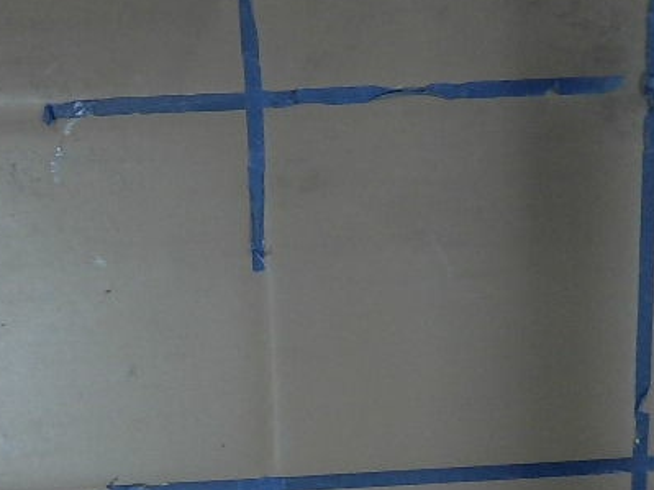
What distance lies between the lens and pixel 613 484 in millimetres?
505

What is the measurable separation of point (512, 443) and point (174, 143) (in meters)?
0.284

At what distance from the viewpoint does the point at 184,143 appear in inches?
17.62

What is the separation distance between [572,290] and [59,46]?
34.2 cm

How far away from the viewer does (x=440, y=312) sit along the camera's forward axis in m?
0.478

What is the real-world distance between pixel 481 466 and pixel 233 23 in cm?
31.5

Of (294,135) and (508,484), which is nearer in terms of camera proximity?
(294,135)

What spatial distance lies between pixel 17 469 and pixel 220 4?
0.310 metres

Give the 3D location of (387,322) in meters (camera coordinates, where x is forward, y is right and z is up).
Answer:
(0.475, 0.037, -0.048)

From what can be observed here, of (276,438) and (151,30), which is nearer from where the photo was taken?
(151,30)

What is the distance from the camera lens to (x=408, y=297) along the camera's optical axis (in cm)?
47.4

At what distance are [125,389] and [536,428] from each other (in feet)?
0.861

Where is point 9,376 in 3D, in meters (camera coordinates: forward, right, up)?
(0.452, -0.196, -0.081)

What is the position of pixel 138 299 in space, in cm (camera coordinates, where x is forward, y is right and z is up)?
(45.5, -11.5, -3.3)

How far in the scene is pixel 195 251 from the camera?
1.496 ft

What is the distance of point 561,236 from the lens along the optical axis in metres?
0.480

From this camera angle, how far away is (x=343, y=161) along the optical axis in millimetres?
460

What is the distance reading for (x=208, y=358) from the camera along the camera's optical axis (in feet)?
1.524

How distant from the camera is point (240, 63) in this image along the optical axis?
0.446 meters

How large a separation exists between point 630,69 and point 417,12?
13.2 cm
